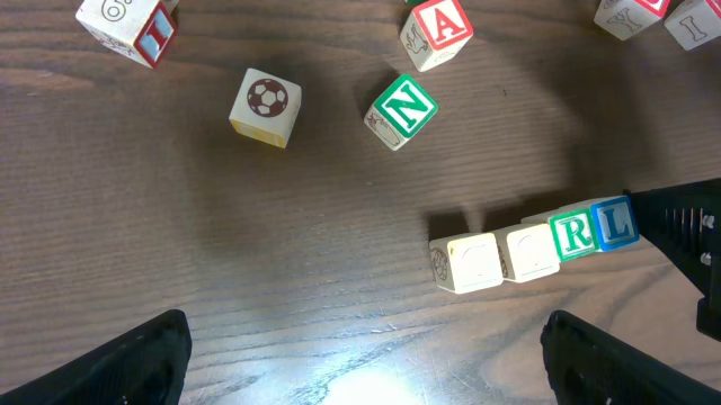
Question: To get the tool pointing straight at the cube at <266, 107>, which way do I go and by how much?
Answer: left 0.051 metres; up 0.033 metres

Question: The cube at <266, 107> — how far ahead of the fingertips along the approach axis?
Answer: ~0.125 metres

